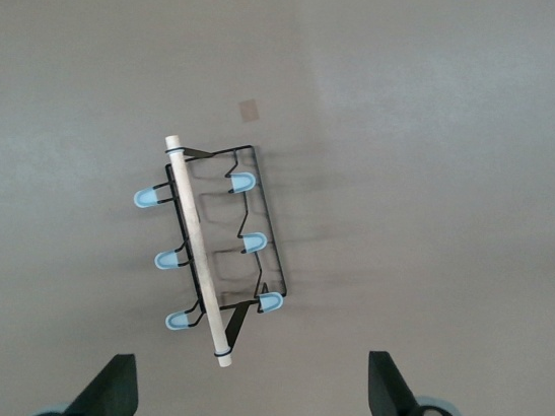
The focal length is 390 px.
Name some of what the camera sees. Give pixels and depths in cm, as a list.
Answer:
- holder (197,253): 40.7 cm

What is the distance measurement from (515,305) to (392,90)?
36.5 centimetres

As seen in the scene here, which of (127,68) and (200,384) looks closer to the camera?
(127,68)

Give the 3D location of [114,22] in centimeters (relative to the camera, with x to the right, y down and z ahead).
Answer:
(-23.3, -26.5, 56.0)

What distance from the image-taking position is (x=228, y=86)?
22.15 inches

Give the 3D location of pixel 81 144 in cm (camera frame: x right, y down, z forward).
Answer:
(-28.9, -9.4, 58.0)

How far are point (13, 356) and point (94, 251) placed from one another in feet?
0.728

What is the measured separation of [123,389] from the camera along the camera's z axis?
138 mm

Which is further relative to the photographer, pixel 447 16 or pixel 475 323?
pixel 475 323

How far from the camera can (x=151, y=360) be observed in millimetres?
608

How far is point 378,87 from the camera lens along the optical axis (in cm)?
55.4

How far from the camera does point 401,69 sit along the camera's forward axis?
1.805 feet

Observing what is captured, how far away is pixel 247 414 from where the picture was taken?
0.609 metres

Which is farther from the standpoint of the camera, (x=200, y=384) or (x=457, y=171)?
(x=200, y=384)

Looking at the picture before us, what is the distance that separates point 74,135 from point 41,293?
0.821 ft

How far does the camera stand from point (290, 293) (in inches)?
23.14

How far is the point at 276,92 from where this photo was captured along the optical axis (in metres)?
0.561

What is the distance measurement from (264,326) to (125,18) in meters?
0.491
